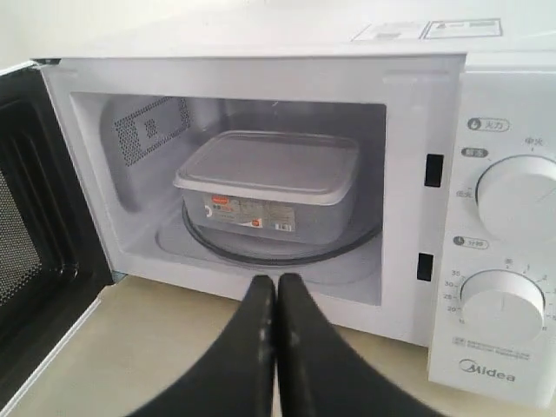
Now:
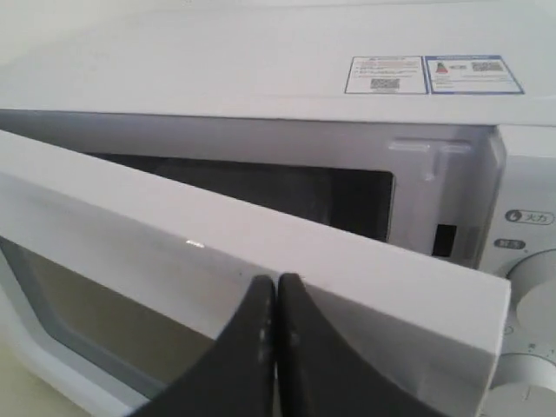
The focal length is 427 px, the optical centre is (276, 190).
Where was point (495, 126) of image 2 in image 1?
[466, 54]
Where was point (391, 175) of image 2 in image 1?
[384, 107]
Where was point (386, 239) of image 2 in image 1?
[383, 169]
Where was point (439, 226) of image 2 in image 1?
[428, 155]
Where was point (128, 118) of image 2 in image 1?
[178, 62]
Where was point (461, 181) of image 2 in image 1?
[442, 107]
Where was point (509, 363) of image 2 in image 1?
[488, 278]
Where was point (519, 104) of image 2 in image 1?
[493, 41]
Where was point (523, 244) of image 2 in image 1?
[486, 152]
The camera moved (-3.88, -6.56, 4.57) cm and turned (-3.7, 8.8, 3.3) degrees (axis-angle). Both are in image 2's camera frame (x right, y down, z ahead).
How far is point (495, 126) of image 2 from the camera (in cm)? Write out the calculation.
Match in image 1: (466, 54)
Lens distortion: small
Corrected for the turn = (466, 54) rotated by (3.7, -8.8, -3.3) degrees = (387, 22)
Parallax in x = 387 - 495 = -108 px
Pixels from centre = 387 - 276 = 111 px
Depth = (focal length × move right - pixels from centre × move ahead) / parallax = (427 × (-3.88) - 111 × 4.57) / (-108) = (-1656.76 - 507.27) / (-108) = -2164.03 / (-108) = 20.0 cm
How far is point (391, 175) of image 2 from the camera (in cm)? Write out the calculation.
Match in image 1: (384, 107)
Lens distortion: small
Corrected for the turn = (384, 107) rotated by (3.7, -8.8, -3.3) degrees = (312, 76)
Parallax in y = 76 - 175 = -99 px
Pixels from centre = 76 - 190 = -114 px
Depth = (focal length × move down - pixels from centre × move ahead) / parallax = (427 × (-6.56) - (-114) × 4.57) / (-99) = (-2801.12 - (-520.98)) / (-99) = -2280.14 / (-99) = 23.0 cm
